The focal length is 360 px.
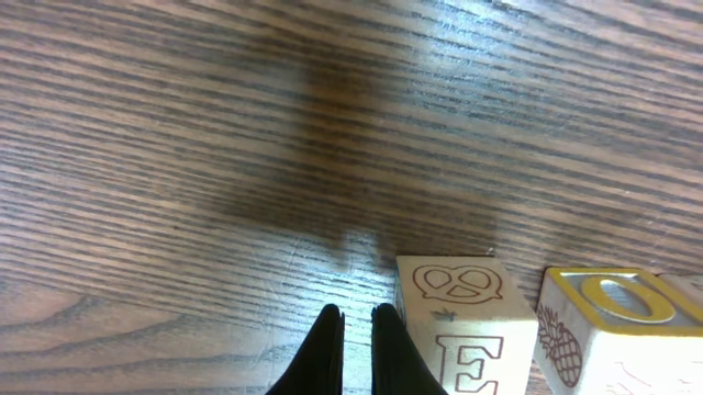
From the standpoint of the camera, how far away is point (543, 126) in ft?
0.31

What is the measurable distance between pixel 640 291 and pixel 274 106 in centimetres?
11.0

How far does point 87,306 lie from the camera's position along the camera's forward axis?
0.12 m

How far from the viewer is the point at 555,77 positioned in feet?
0.29

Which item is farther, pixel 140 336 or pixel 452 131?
pixel 140 336

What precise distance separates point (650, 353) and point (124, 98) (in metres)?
0.14

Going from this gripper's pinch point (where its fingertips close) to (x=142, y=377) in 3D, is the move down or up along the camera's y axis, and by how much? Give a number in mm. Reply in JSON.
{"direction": "down", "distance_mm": 32}

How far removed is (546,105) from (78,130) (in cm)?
12.7

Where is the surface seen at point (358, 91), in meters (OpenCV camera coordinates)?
(0.001, -0.028, 0.093)

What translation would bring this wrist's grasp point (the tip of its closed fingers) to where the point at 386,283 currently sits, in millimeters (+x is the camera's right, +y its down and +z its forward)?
(11, -7, 16)

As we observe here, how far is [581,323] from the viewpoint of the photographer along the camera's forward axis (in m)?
0.09

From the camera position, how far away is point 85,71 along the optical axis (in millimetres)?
93

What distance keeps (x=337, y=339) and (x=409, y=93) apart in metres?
0.06

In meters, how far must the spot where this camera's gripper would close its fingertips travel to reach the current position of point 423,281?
0.02

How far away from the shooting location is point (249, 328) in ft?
0.39

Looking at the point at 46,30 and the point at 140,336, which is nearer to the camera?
the point at 46,30

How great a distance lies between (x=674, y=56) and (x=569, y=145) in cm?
3.0

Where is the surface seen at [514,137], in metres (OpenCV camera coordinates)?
(0.043, -0.016, 0.095)

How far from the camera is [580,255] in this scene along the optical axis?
0.11 meters

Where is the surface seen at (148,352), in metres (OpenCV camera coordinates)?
(-0.072, 0.055, 0.125)

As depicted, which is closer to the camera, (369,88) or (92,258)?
(369,88)

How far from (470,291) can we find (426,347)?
19 millimetres

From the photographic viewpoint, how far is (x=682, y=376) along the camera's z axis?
0.269ft

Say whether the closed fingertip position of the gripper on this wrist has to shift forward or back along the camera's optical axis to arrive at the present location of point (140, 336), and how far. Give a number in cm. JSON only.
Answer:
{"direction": "forward", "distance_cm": 2.7}

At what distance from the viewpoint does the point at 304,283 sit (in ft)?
0.37
